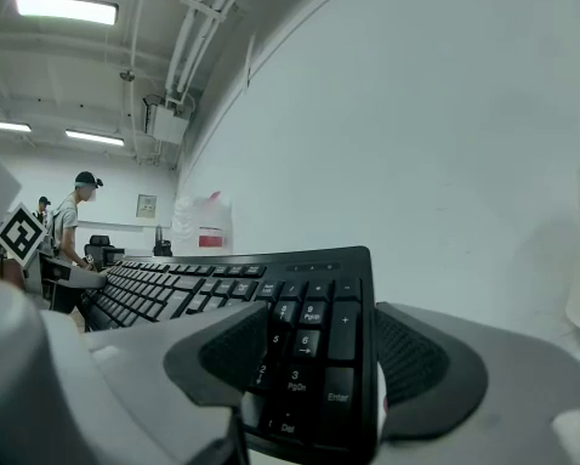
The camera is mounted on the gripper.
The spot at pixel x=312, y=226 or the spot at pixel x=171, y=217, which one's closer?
spot at pixel x=312, y=226
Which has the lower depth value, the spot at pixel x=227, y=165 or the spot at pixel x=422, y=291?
spot at pixel x=422, y=291
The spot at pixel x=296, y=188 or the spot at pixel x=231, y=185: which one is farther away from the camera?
spot at pixel x=231, y=185
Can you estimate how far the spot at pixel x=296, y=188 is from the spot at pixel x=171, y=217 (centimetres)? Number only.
526.8
